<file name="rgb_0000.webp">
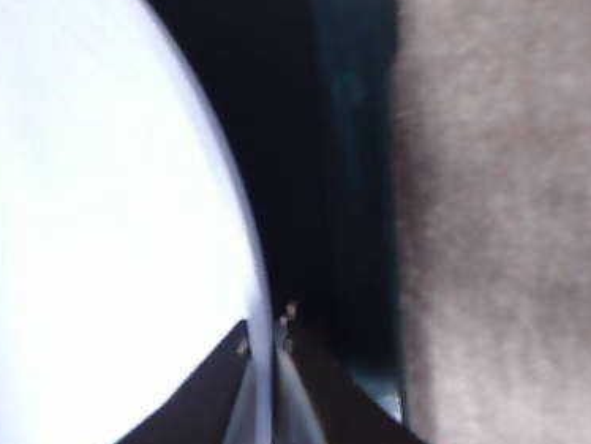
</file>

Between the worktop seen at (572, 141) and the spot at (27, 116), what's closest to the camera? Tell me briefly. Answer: Looks like the worktop seen at (572, 141).
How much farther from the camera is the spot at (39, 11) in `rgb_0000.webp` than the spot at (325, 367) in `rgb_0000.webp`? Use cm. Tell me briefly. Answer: Roughly 4 cm.
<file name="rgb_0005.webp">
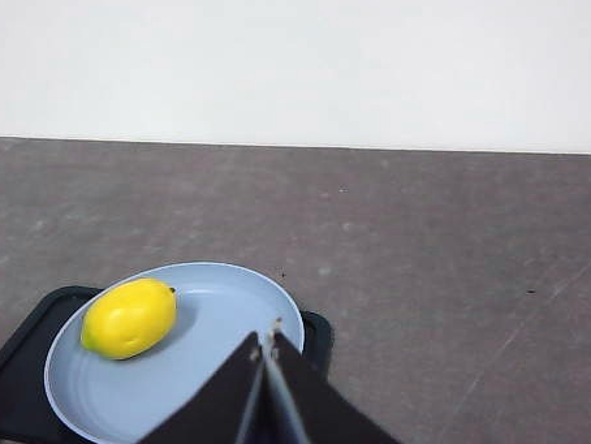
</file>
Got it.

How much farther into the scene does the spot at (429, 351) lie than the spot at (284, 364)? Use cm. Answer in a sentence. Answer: It's 37 cm deeper.
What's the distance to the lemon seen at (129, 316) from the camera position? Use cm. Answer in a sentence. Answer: The lemon seen at (129, 316) sits about 44 cm away.
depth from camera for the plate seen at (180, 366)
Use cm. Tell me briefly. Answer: Roughly 46 cm from the viewpoint.
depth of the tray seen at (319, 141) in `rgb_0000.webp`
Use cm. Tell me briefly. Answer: Roughly 13 cm from the viewpoint.
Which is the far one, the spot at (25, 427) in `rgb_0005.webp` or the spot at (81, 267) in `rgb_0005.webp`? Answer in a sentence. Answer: I'd go with the spot at (81, 267) in `rgb_0005.webp`.
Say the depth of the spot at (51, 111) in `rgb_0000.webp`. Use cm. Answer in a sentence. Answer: I'd say 16 cm.
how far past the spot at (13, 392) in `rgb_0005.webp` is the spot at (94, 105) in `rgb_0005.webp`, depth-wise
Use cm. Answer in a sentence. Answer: That's about 37 cm.
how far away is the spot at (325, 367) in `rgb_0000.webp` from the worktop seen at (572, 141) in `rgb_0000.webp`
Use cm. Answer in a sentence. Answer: My estimate is 6 cm.
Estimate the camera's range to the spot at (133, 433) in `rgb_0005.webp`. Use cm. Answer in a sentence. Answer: The spot at (133, 433) in `rgb_0005.webp` sits about 41 cm away.
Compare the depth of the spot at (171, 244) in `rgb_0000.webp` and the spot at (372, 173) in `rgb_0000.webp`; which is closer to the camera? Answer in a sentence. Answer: That's the spot at (372, 173) in `rgb_0000.webp`.
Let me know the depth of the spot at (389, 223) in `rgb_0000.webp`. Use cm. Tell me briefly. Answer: Maybe 13 cm.
